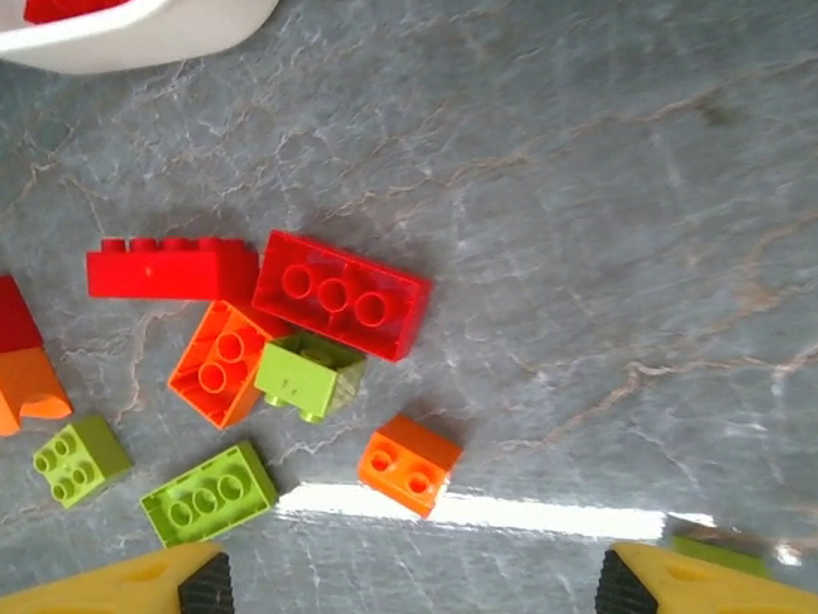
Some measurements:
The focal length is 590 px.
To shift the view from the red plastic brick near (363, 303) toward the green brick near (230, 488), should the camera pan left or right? Left.
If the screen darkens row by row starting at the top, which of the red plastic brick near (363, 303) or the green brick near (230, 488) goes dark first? The red plastic brick.
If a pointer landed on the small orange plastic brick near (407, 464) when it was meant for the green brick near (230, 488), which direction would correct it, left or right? Left.
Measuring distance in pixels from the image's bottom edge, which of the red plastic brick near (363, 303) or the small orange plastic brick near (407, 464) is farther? The red plastic brick.
